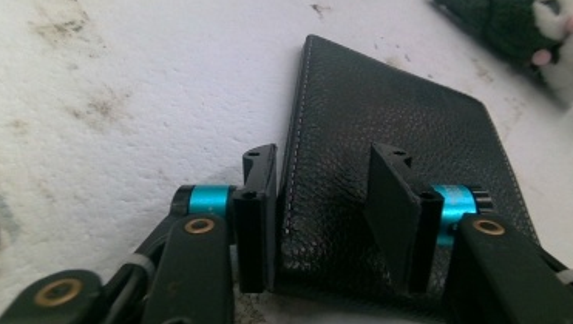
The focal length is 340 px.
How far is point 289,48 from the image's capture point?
0.159 m

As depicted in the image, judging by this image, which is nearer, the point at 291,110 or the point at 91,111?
the point at 91,111

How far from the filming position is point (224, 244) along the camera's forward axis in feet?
0.208

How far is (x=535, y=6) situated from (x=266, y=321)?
0.771ft

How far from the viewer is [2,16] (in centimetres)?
11.6

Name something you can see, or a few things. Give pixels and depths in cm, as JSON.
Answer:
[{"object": "small plush toy", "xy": [569, 31], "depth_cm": 20.0}, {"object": "black leather wallet", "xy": [397, 124], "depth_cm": 14.0}]

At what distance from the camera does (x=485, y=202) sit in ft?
0.272

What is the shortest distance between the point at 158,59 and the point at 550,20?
22.4 cm

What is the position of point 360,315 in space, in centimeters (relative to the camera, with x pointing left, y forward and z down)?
(-2.3, 10.2, 4.8)

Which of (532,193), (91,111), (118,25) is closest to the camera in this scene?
(91,111)

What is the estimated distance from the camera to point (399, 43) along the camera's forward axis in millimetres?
197

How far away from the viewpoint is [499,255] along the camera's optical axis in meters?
0.059

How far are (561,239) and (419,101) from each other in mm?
96

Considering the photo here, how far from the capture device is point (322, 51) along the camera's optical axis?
15.3 centimetres

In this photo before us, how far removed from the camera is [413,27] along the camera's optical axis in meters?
0.214

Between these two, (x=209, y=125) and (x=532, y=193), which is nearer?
(x=209, y=125)

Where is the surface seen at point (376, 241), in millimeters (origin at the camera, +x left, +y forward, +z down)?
(-25, 91, 22)

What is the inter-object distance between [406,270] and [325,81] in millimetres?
87
